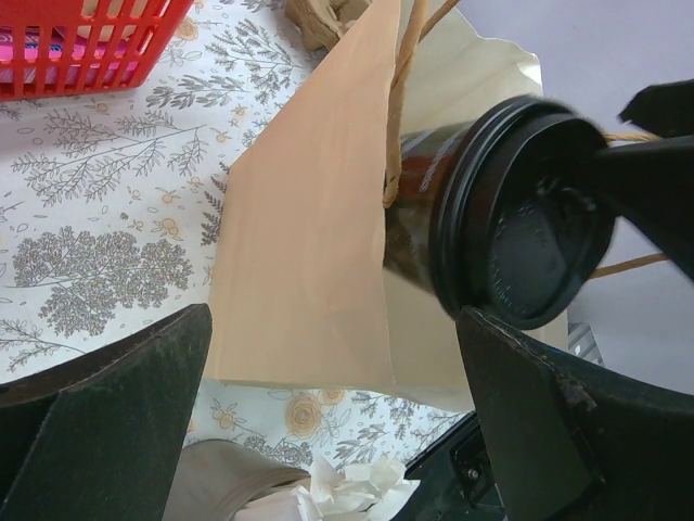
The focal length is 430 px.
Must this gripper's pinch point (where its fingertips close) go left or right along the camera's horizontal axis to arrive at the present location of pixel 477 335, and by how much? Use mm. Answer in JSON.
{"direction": "right", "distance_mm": 44}

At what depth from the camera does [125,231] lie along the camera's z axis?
365 mm

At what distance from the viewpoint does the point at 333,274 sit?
0.197 meters

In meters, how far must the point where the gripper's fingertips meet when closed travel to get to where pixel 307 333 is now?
0.067

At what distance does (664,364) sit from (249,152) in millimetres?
705

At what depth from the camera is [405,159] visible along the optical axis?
6.77 inches

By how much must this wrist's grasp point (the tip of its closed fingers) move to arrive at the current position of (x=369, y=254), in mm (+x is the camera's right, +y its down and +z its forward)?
(14, -22, 23)

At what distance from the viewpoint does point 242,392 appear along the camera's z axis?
391mm

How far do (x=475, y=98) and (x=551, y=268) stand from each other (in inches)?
6.62

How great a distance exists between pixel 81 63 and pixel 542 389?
0.369 metres

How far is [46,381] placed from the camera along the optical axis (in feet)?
0.260

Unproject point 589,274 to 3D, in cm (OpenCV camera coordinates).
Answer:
(10.4, 0.4, 17.4)

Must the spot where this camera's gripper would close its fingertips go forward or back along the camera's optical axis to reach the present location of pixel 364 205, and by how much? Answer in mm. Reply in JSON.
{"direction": "forward", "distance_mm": 31}

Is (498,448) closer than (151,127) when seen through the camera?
Yes

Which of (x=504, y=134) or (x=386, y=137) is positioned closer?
(x=504, y=134)

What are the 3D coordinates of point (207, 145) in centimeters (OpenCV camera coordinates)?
(-13.1, -11.8, 42.4)

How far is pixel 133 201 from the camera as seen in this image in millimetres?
375

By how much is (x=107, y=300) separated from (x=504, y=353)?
33.3 cm

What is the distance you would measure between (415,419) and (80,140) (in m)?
0.443

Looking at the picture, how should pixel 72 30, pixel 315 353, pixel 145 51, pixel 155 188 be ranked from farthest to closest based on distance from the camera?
pixel 155 188 → pixel 145 51 → pixel 72 30 → pixel 315 353

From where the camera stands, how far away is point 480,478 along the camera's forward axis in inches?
20.43

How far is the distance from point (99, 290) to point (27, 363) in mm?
71

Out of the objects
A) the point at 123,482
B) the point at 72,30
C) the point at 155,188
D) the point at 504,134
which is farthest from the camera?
the point at 155,188

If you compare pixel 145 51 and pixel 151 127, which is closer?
pixel 145 51

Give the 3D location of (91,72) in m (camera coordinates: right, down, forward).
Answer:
(-0.198, -0.154, 0.338)

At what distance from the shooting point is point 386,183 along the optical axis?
175mm

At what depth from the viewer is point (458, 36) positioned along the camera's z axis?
0.821 feet
